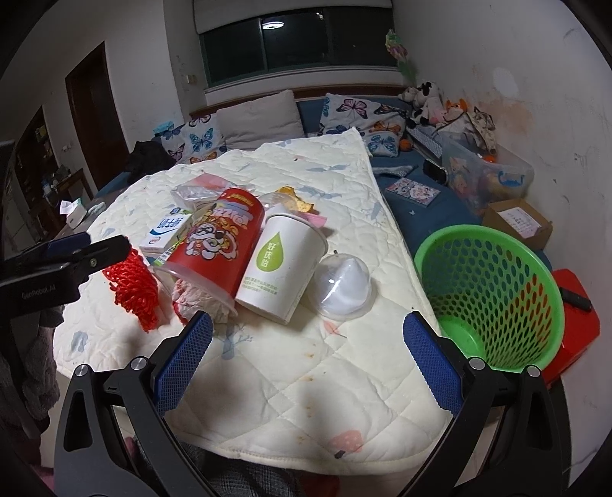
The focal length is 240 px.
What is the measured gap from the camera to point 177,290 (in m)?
0.191

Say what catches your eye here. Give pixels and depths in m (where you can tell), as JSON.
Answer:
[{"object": "white cup", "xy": [281, 264], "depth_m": 0.190}, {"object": "green basket", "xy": [493, 298], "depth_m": 0.349}, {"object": "red cup", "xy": [218, 249], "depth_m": 0.190}, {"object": "clear lid", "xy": [344, 285]}, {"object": "quilt-covered table", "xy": [344, 382], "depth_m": 0.165}]

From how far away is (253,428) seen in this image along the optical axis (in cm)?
14.0

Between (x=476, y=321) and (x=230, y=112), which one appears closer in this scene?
(x=476, y=321)

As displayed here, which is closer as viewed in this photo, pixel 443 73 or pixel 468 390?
pixel 468 390

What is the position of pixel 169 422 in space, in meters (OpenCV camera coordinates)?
(-0.123, 0.155, 0.137)

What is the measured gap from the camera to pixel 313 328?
0.684ft

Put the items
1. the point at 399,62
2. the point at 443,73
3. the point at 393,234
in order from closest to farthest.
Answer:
the point at 393,234 → the point at 443,73 → the point at 399,62

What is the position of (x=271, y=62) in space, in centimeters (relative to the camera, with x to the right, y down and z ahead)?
(-38.6, -192.0, 188.3)

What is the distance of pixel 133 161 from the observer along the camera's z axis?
1.512 meters

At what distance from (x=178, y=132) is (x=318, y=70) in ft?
4.676

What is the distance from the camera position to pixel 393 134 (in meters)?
1.376

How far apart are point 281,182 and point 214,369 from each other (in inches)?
14.34

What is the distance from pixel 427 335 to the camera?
85mm

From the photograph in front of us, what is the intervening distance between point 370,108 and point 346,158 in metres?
1.211

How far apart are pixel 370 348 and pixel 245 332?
0.117m

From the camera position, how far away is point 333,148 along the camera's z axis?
21.61 inches

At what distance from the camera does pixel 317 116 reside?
1.503 m
